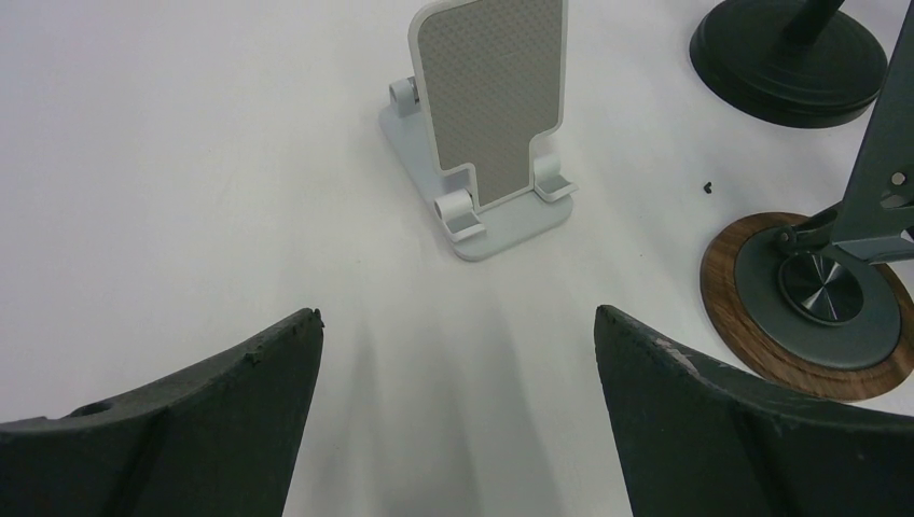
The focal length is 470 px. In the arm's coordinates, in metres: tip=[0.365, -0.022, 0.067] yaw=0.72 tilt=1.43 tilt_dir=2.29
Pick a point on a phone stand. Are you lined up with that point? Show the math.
Phone stand: pixel (468, 113)
Going straight down, the gripper lands at: (462, 373)
Gap right in the image ≈ 0.005 m
Gap up in the image ≈ 0.085 m
Image right, in the arm's axes = (cos(yaw), sin(yaw)) = (cos(0.72), sin(0.72)) = (0.752, 0.659)
Image up, in the arm's axes = (-sin(yaw), cos(yaw)) = (-0.659, 0.752)
Move = gap right × image right + gap up × image up = 0.005 × (0.752, 0.659) + 0.085 × (-0.659, 0.752) = (-0.052, 0.067) m
Target = tip + move = (0.365, -0.022) + (-0.052, 0.067) = (0.313, 0.045) m
Distance to move = √((-0.052)² + 0.067²) = 0.085 m
Lined up (within 0.02 m)? 0.085 ≥ 0.02, so no
